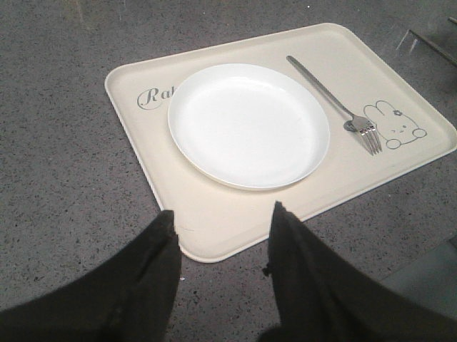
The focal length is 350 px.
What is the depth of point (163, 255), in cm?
9.4
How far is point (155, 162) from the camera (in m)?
0.363
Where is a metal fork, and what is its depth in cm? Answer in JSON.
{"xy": [360, 125], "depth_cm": 42.8}
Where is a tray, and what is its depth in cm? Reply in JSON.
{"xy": [221, 220], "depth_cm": 33.4}
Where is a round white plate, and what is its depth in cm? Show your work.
Pixel: (251, 128)
Edges: (170, 104), (327, 149)
Size in pixels = sqrt((327 - 170)^2 + (149 - 104)^2) = 163 px
Actual size ≈ 18.1 cm
Distance from the camera = focal length * actual size / size in pixels = 350 * 18.1 / 163 = 38.9 cm
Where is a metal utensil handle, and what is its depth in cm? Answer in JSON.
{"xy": [293, 60], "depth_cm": 48.6}
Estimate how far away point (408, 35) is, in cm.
56.6
